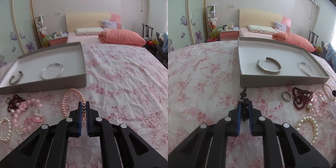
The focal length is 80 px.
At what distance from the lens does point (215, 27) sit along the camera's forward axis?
141.0 centimetres

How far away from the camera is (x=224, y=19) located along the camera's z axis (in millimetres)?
1427

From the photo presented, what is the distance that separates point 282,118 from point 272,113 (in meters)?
0.021

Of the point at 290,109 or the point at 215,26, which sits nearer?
the point at 290,109

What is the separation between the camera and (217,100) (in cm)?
12.7

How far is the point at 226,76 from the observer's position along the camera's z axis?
0.165m

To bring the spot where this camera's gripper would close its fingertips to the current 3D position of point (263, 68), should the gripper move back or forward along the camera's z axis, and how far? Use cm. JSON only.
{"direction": "forward", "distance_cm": 5.3}

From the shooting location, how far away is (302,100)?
0.145 meters

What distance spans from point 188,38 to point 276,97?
1496 mm

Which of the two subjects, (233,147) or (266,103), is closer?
(233,147)

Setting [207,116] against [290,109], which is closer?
[207,116]

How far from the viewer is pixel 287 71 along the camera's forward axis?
0.205 meters

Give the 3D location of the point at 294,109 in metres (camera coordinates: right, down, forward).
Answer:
(0.085, 0.049, 0.135)

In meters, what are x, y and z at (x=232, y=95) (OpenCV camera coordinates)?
(-0.035, 0.021, 0.138)

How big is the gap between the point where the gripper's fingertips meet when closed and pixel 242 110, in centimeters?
2.2

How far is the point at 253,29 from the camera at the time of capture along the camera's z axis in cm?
140.5

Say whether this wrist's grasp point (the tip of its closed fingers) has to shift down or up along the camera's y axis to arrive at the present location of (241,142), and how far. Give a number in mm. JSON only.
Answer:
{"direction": "down", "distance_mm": 47}

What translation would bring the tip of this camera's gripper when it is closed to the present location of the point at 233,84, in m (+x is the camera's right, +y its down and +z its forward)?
(-0.024, -0.035, 0.025)

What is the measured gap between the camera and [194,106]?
0.360 ft

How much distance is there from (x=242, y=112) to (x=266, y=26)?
226.7 centimetres

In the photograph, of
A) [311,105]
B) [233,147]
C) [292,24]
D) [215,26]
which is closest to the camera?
[233,147]

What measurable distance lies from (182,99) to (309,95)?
0.898 feet

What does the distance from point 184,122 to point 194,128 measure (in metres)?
0.022

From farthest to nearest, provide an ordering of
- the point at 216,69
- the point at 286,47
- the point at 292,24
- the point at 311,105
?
the point at 292,24 > the point at 286,47 > the point at 216,69 > the point at 311,105

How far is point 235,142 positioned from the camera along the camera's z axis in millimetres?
88

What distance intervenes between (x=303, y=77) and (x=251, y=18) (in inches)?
82.47

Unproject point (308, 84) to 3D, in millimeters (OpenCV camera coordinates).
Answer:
(164, 2, 187)
